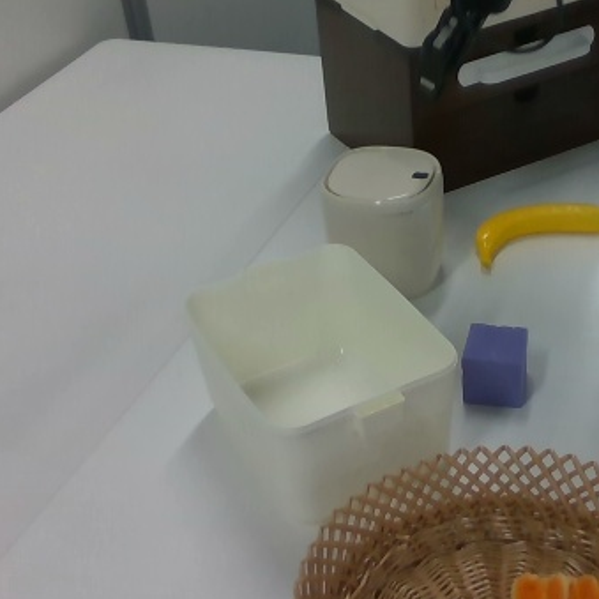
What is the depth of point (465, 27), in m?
1.064
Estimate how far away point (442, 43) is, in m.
1.047
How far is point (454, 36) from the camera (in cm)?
105.9
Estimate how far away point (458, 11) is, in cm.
104.4
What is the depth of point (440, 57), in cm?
105.3
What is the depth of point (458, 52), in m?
1.087
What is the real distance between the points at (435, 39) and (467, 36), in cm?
4.4
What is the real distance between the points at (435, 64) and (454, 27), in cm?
4.1
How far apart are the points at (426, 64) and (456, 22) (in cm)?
5.8
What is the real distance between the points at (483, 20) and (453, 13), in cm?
5.3
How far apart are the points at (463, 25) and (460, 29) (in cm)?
0.5
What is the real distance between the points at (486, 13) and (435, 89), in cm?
11.2
